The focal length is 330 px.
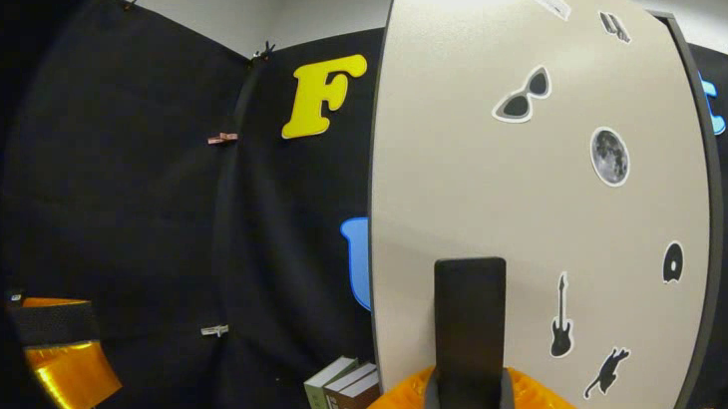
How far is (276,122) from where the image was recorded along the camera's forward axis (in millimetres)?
998

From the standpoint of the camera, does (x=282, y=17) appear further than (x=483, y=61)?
Yes

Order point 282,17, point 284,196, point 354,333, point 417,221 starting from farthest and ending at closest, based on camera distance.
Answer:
point 282,17, point 284,196, point 354,333, point 417,221

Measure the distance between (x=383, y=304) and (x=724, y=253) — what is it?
1.049 metres

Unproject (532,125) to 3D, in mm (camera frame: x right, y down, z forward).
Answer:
(89, -52, 154)

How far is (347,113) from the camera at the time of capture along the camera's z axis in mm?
877

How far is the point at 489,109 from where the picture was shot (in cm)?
15.2

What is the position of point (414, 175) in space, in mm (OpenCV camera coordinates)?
(23, -15, 145)

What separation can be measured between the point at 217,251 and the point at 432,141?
1.013m

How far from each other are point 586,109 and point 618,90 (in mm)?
47

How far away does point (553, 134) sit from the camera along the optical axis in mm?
154

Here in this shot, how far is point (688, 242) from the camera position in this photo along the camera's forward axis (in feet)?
0.512

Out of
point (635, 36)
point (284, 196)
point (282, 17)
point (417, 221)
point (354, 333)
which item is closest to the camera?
point (417, 221)

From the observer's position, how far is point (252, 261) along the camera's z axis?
963mm

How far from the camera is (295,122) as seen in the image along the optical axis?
96.1cm

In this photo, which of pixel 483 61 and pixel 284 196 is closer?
pixel 483 61

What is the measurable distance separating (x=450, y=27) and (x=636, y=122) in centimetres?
15.5

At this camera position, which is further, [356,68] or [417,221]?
[356,68]

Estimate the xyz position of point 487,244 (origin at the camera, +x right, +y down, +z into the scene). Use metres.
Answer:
(0.059, 0.022, 0.145)

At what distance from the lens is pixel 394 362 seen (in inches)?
5.31

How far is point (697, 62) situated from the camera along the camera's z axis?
51.7 centimetres

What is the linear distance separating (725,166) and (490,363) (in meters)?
1.059

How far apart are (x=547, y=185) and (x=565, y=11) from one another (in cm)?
16.3
